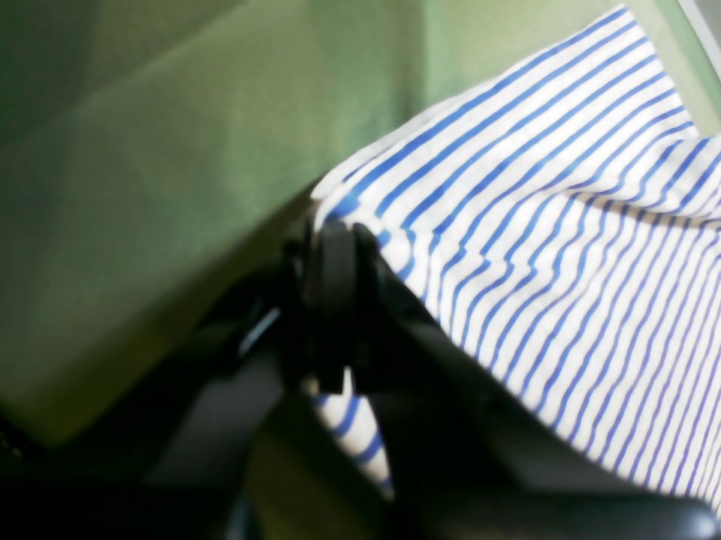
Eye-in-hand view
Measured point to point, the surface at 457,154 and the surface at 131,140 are one hundred eighty-eight millimetres apart.
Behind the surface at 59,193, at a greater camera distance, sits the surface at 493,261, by one hundred thirteen millimetres.
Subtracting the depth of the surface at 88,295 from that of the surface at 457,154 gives one hundred ten millimetres.
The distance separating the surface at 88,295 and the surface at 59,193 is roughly forty-five millimetres.
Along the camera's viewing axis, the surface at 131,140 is one hundred seventy-seven millimetres out.
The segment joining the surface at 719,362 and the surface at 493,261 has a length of two hundred ninety-five millimetres.
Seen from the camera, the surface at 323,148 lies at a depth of two hundred thirty millimetres.
